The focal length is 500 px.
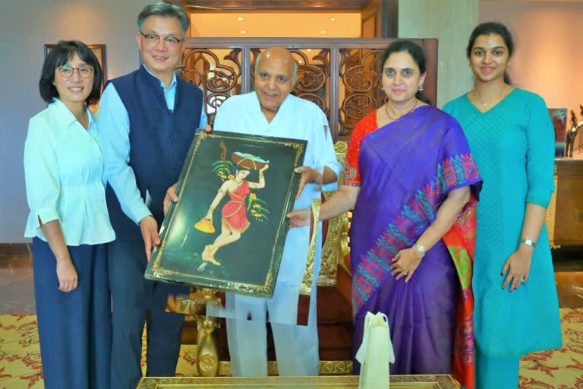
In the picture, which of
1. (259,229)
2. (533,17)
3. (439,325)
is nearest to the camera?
(259,229)

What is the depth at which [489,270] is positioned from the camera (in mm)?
2004

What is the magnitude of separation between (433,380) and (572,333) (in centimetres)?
235

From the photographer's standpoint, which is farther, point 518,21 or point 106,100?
point 518,21

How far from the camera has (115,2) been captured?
17.0 feet

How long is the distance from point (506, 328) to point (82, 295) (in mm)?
1646

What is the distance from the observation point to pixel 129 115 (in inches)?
72.9

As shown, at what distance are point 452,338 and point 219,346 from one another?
3.30ft

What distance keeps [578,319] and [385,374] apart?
2954mm

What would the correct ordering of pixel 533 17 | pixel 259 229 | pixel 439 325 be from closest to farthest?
pixel 259 229 → pixel 439 325 → pixel 533 17

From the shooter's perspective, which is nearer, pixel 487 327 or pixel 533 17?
pixel 487 327

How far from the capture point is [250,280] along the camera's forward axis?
1.51 metres

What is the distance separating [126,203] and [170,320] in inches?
21.1

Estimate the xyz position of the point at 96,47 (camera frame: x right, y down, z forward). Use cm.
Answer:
(-201, -151, 519)

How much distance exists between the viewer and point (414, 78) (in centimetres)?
179

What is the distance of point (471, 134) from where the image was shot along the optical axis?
202 cm

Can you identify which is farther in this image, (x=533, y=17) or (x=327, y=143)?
(x=533, y=17)

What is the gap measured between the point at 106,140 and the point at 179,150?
0.26m

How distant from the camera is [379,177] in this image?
1.87 m

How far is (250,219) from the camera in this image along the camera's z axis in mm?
1613

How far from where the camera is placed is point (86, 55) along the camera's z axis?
6.05 ft

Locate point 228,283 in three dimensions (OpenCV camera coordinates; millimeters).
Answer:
(-188, 263, 1497)

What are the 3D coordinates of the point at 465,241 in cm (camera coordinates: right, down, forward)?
(66, 18, 191)
